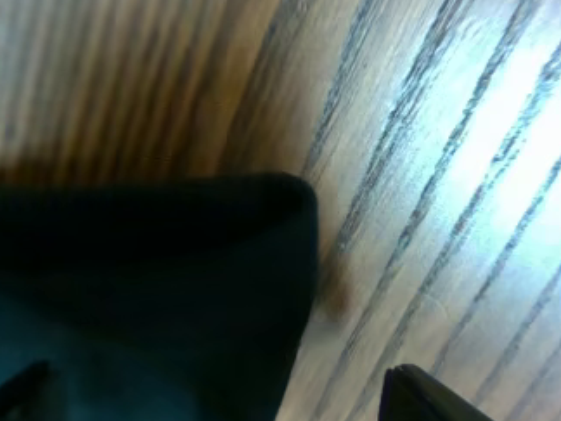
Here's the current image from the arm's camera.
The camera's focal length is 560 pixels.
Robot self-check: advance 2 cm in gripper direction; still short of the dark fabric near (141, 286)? No
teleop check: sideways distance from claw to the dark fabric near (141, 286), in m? Left: 0.014 m
